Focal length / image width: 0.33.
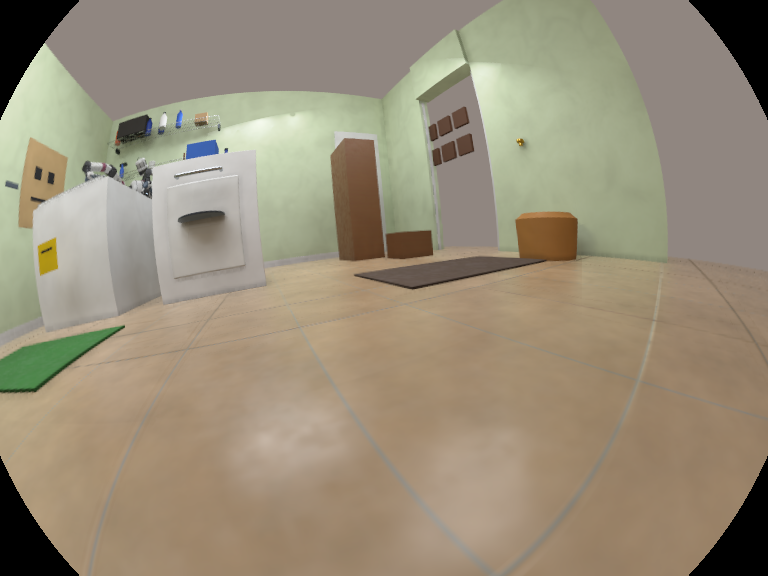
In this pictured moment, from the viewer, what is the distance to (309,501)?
14.3cm

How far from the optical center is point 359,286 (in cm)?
108.5

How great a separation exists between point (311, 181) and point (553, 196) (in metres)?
3.15

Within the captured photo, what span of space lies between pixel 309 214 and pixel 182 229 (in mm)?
2482

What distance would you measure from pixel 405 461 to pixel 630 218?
2093 mm

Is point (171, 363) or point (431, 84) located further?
point (431, 84)

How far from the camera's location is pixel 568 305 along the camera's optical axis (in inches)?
20.80

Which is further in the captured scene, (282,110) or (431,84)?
(282,110)

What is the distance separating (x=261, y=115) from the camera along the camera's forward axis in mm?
2877

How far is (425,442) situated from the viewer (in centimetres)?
20.8

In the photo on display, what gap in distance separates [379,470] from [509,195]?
251.7 centimetres

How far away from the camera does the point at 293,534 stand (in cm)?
11.0

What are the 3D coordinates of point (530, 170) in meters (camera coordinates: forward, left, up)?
(1.836, -1.317, 1.056)

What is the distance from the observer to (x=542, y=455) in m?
0.16

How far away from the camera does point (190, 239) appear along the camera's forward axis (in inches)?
45.32

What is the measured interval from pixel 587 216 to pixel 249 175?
7.916ft

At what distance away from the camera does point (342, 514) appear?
0.434 ft

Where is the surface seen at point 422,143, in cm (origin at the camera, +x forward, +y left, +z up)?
(307.3, -53.2, 199.7)

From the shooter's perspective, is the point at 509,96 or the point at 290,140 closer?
the point at 509,96

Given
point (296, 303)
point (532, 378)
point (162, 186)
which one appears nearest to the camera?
point (532, 378)

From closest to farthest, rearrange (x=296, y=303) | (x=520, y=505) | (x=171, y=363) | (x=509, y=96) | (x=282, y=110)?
(x=520, y=505)
(x=171, y=363)
(x=296, y=303)
(x=509, y=96)
(x=282, y=110)

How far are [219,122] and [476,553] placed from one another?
4393 mm

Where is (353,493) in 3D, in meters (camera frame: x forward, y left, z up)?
(0.153, 0.024, -0.163)
